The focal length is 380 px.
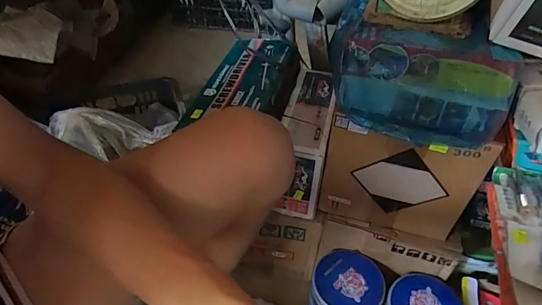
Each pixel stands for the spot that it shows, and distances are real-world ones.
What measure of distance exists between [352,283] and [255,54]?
1.359 feet

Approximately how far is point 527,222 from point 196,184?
0.342 metres

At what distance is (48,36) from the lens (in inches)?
40.14

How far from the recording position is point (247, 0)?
70.5cm

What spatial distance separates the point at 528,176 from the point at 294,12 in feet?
1.542

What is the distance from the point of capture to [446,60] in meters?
0.429

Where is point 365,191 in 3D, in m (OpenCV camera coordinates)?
(0.143, 0.060, 0.575)

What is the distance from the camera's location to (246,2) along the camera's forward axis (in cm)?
70.7

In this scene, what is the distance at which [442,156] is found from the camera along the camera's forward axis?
48.9 cm

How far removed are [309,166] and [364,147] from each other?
0.272 feet

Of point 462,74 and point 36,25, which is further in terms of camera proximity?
point 36,25

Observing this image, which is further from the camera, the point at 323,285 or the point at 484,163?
the point at 323,285

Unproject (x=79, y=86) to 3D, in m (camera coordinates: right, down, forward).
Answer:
(-0.517, -0.177, 1.023)

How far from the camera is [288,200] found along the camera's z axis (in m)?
0.607

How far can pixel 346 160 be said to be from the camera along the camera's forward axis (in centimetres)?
54.5

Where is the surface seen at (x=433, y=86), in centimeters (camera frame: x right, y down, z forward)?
(19.1, -7.7, 44.4)

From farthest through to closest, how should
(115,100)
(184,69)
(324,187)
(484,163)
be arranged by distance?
(184,69)
(115,100)
(324,187)
(484,163)

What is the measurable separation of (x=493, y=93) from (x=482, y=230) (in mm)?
329

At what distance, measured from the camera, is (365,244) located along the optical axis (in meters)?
0.629

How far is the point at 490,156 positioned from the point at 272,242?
383 mm

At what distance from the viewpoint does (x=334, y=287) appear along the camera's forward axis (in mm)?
603

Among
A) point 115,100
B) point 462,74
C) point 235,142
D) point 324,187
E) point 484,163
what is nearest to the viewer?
point 235,142

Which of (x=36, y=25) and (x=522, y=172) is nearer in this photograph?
(x=522, y=172)
